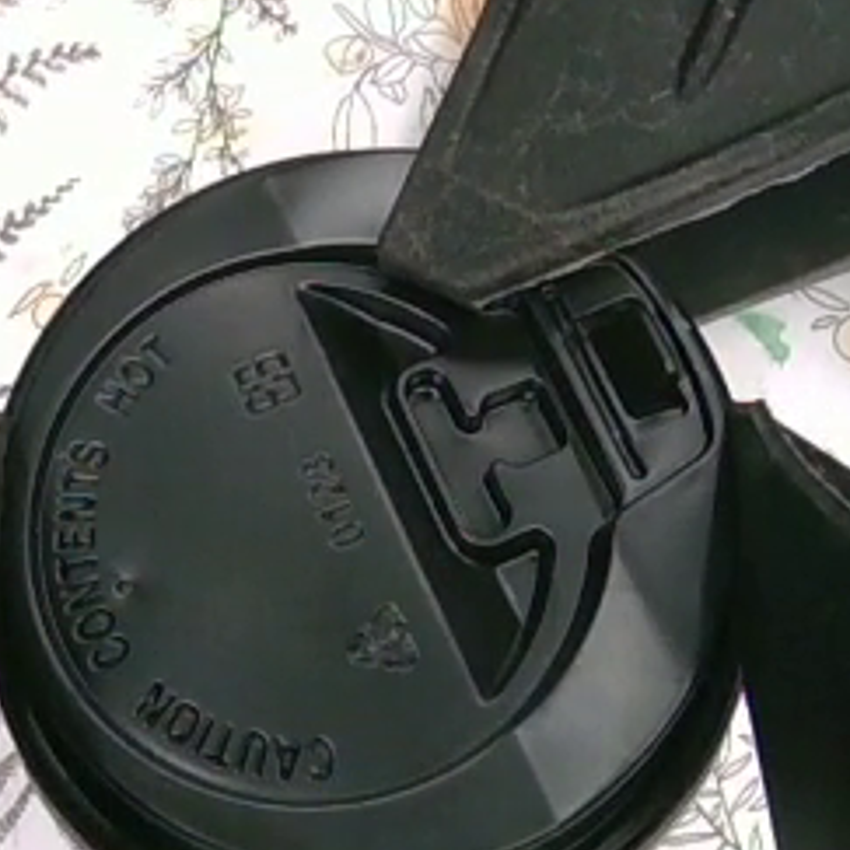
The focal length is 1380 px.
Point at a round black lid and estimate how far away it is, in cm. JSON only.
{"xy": [365, 669], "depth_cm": 13.3}
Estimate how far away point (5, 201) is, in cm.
27.2
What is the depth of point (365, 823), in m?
0.127
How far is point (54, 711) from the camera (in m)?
0.134
